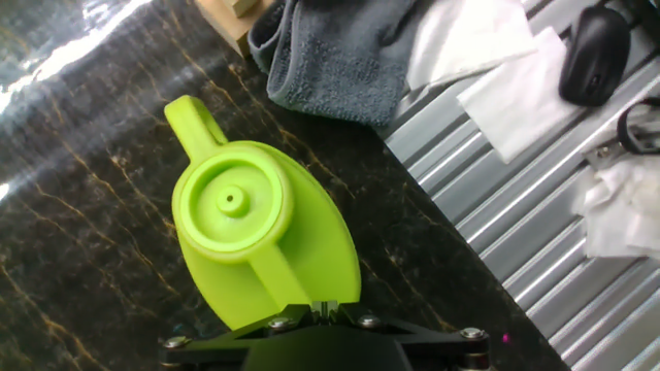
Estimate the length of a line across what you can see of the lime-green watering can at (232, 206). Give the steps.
Physical size ≈ 10.4 cm
Edges: (174, 220), (321, 187)
Apparent size = √((321 - 174)² + (220 - 187)²) = 151 px
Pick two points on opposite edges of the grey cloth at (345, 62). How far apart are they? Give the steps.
Physical size ≈ 14.8 cm
Edges: (257, 62), (406, 62)
Apparent size = 406 - 257 = 149 px
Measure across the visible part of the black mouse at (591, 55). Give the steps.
Physical size ≈ 5.7 cm
Edges: (569, 49), (624, 65)
Apparent size = √((624 - 569)² + (65 - 49)²) = 57 px
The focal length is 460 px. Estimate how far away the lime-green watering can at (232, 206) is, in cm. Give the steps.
Depth = focal length · physical size / apparent size = 460 · 10.4 / 151 = 31.7 cm
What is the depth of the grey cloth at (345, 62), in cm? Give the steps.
Depth = focal length · physical size / apparent size = 460 · 14.8 / 149 = 45.7 cm
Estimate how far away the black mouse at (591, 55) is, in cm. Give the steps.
Depth = focal length · physical size / apparent size = 460 · 5.7 / 57 = 46.0 cm
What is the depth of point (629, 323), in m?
0.502
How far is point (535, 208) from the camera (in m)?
0.496
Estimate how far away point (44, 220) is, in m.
0.452
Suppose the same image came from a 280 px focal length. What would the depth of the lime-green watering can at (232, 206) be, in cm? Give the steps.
Depth = focal length · physical size / apparent size = 280 · 10.4 / 151 = 19.3 cm
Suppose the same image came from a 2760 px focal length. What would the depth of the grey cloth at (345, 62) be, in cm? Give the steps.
Depth = focal length · physical size / apparent size = 2760 · 14.8 / 149 = 274.1 cm
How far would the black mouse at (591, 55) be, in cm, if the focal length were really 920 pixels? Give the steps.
Depth = focal length · physical size / apparent size = 920 · 5.7 / 57 = 92.0 cm
